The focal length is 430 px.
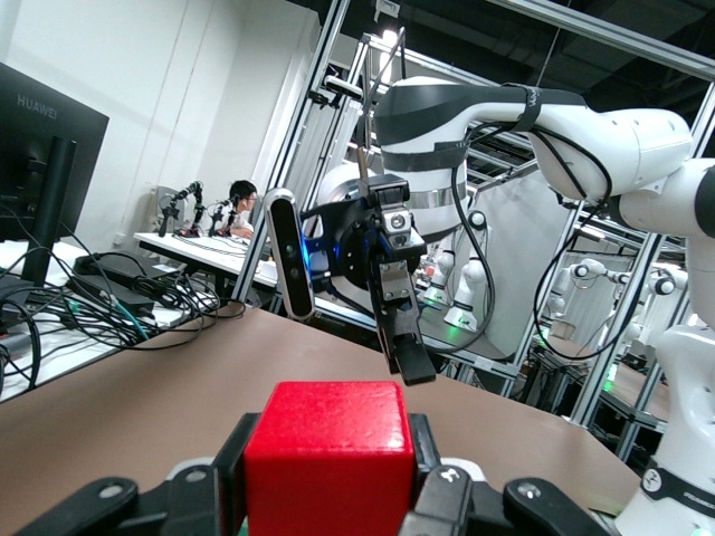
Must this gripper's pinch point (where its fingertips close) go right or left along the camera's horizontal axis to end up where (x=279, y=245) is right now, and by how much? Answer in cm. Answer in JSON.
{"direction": "left", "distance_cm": 5.5}

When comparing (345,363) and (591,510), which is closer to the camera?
(591,510)

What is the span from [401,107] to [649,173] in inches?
11.46

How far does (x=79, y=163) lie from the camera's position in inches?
41.20

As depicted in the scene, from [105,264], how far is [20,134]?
1.225 ft

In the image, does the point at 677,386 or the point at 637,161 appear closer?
the point at 637,161

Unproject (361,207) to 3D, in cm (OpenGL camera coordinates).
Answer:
(0.0, 5.2, -34.4)

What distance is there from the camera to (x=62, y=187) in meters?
0.909

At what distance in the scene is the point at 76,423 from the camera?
55.5cm

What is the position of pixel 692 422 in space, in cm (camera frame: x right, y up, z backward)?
(56.5, -25.6, -73.3)

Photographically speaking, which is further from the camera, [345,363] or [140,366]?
[345,363]

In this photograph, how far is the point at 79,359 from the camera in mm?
722

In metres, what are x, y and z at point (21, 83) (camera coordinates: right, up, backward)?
(-0.644, 0.361, -0.817)

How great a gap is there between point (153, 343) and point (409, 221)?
2.426 feet

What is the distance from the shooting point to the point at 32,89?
2.775 ft

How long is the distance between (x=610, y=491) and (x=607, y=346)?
1.872 feet

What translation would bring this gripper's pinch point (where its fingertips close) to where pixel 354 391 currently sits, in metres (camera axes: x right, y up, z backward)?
(0.008, 0.018, 0.003)

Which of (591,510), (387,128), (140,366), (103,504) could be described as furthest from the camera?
(591,510)

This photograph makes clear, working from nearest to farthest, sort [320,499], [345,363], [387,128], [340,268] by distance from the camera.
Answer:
[320,499]
[340,268]
[387,128]
[345,363]

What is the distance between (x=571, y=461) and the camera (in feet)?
3.487

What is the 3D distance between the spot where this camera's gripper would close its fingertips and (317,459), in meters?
0.038

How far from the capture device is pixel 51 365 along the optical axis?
671 millimetres

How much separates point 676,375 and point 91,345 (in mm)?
1064

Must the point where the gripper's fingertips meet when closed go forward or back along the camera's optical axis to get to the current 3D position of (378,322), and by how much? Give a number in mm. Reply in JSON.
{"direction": "forward", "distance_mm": 192}

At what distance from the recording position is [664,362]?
2.708ft

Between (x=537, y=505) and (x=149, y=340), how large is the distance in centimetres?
91.9

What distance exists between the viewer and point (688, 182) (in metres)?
0.474
